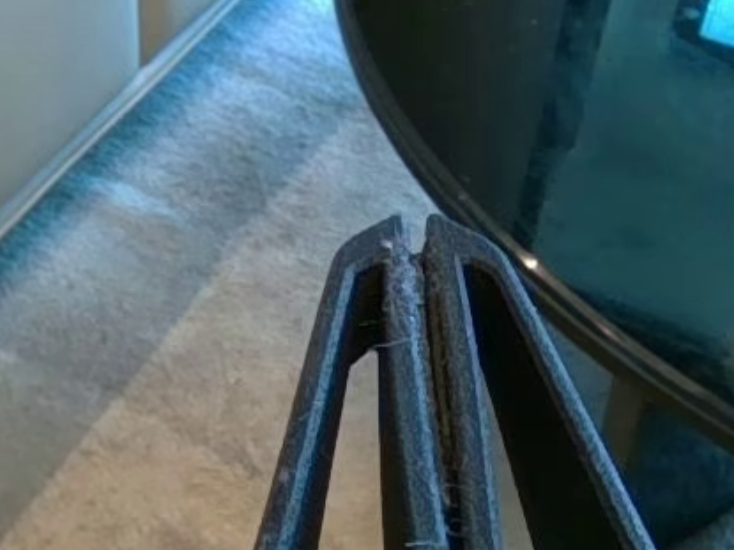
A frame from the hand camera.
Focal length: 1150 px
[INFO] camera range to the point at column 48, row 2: 94 cm
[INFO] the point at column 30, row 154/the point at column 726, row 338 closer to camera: The point at column 726, row 338
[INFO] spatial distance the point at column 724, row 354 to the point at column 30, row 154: 68 cm
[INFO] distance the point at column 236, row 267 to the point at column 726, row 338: 70 cm
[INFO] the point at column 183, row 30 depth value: 119 cm
